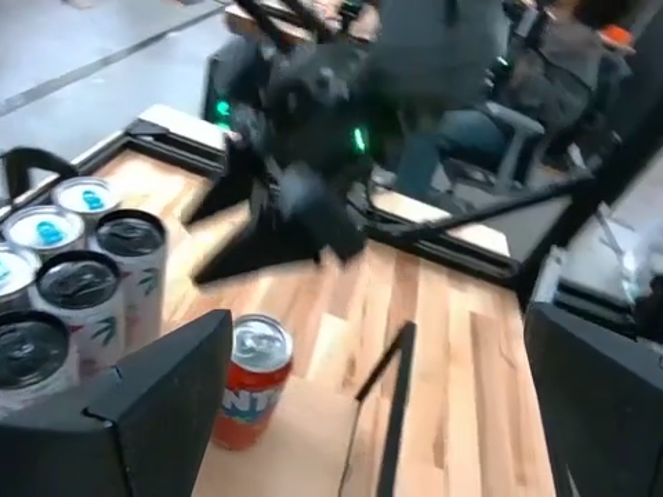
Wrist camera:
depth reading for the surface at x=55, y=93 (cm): 245
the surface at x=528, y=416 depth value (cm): 59
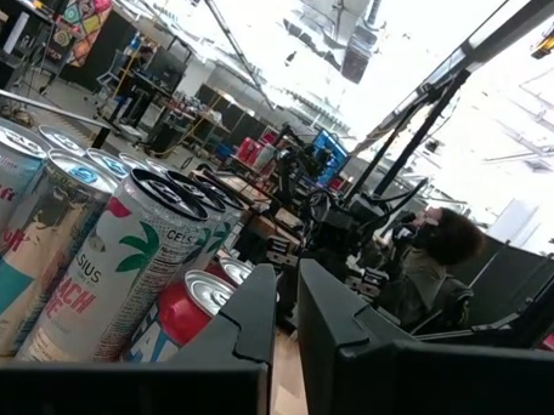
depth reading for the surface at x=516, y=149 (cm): 473
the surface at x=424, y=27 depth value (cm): 384
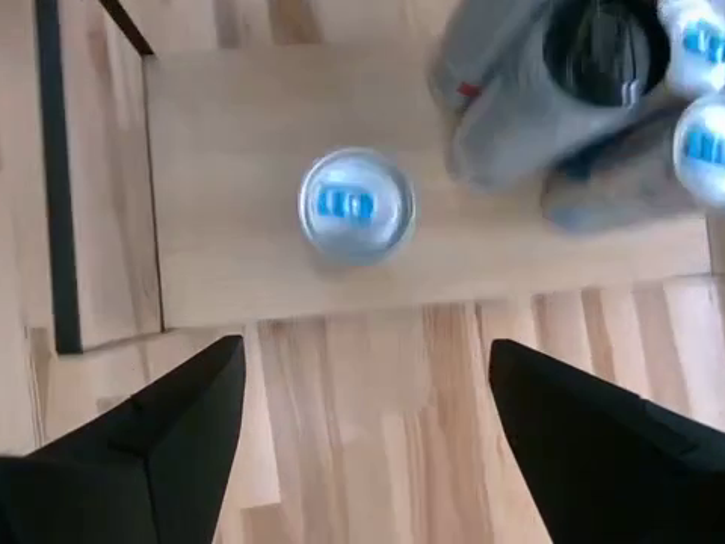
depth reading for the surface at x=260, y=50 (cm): 35
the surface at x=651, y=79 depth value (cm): 21
